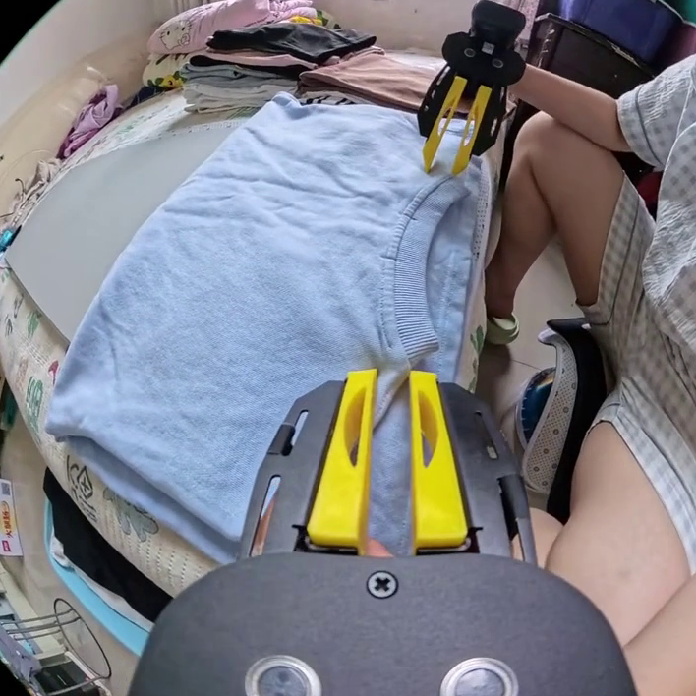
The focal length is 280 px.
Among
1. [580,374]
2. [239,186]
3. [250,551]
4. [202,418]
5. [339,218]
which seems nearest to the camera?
[250,551]

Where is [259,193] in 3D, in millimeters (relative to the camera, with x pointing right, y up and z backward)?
(-102, 169, -273)

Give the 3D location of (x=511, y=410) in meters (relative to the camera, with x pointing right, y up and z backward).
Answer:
(0.413, -0.156, -0.605)

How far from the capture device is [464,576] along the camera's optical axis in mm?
40

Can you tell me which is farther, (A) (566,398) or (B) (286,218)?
(A) (566,398)

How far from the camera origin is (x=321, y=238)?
0.23 m

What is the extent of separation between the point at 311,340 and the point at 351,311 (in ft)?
0.11

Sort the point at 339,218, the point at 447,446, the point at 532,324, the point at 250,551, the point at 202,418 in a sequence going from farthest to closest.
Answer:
the point at 532,324 > the point at 339,218 > the point at 202,418 > the point at 447,446 > the point at 250,551

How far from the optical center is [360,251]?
215mm

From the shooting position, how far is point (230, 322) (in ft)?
0.66

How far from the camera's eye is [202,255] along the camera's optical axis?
0.24 m

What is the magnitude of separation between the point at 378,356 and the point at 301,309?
0.214 feet

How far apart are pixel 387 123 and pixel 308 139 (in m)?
0.12

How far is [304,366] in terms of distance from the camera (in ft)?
0.58

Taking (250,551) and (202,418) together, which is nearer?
(250,551)

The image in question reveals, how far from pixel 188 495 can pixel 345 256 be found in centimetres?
20.8

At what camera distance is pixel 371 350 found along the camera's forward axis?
0.18m

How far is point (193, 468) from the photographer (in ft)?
0.52

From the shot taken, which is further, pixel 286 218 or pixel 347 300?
pixel 286 218

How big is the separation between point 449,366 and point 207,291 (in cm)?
20.4

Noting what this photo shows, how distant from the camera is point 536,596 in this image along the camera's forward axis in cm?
3.1

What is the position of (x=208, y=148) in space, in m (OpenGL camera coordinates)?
(-0.228, 0.310, -0.344)

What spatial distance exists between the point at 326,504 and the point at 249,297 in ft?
0.58
